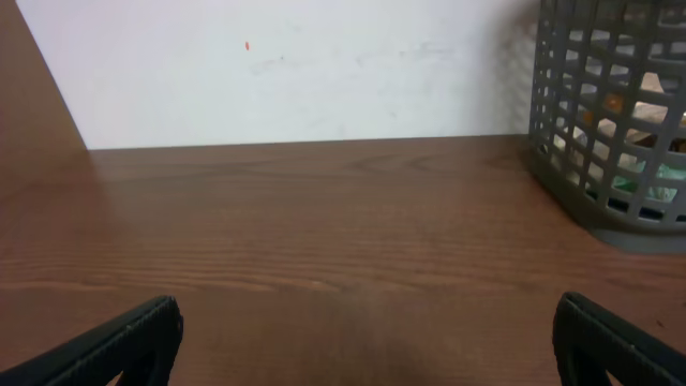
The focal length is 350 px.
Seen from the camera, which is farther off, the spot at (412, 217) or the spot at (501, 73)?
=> the spot at (501, 73)
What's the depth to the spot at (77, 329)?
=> approx. 30cm
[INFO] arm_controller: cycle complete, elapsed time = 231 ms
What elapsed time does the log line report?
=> 231 ms
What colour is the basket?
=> Dark grey.
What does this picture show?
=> It shows a mostly bare brown wooden surface in front of a white wall, with a grey plastic basket at the right and your two dark gripper fingers at the bottom corners.
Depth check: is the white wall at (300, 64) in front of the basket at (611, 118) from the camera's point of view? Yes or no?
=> no
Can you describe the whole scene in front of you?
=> A brown wood-grain surface stretches out to a white wall with a small reddish mark on it. A grey lattice-sided plastic basket with some items inside stands at the right. The dark tips of your gripper are visible at the lower left and lower right, with nothing held between them.
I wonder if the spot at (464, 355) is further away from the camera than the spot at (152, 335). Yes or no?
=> yes
